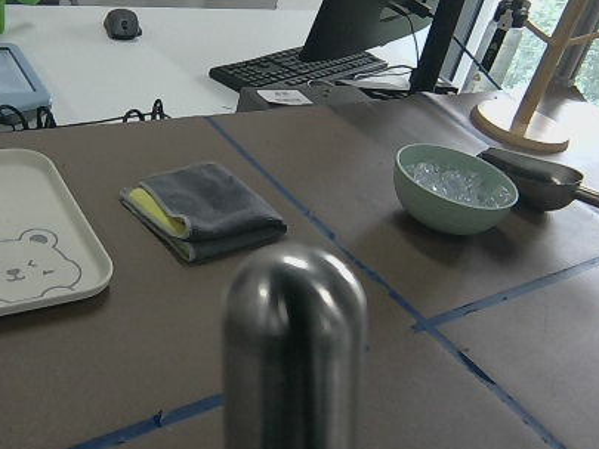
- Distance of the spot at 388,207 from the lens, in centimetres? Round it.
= 78
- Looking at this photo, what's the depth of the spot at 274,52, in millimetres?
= 1428
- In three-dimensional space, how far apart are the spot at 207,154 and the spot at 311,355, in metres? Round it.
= 0.70
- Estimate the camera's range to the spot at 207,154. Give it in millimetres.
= 781
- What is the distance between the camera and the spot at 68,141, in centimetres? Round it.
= 72
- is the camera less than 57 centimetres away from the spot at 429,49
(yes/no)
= no
